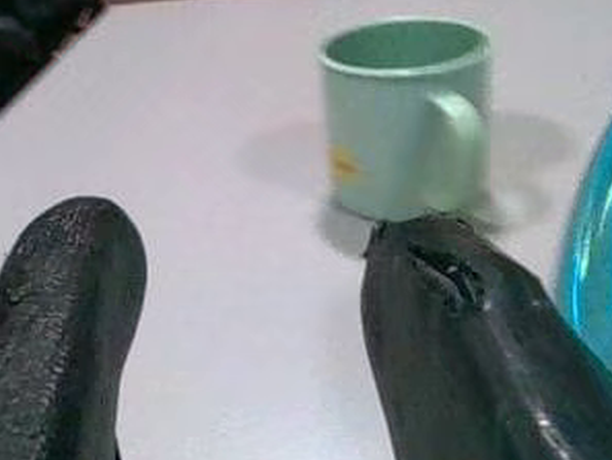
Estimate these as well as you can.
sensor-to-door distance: no door visible
